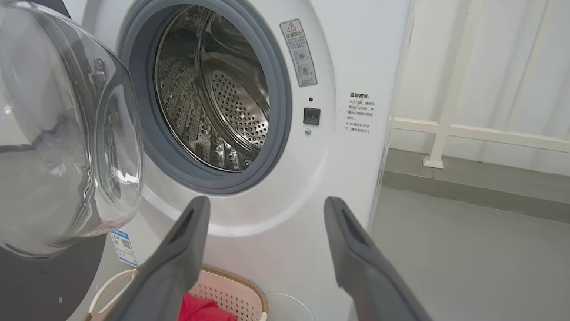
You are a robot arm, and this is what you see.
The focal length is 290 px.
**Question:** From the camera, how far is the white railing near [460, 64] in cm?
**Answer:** approx. 109.5 centimetres

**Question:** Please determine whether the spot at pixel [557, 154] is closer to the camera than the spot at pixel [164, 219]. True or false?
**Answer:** false

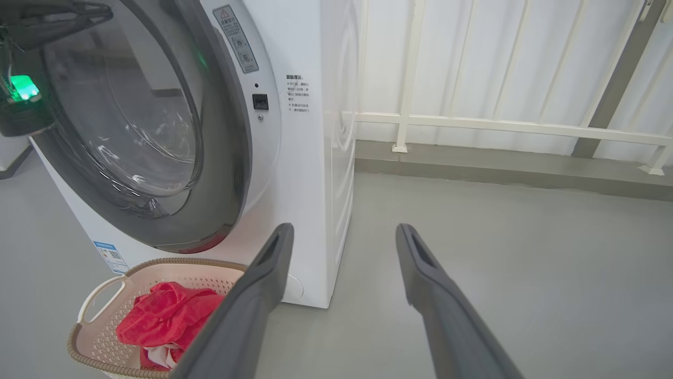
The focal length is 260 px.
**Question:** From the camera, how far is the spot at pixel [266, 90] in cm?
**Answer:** approx. 36.7 centimetres

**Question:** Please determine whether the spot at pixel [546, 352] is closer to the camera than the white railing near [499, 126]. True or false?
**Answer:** true

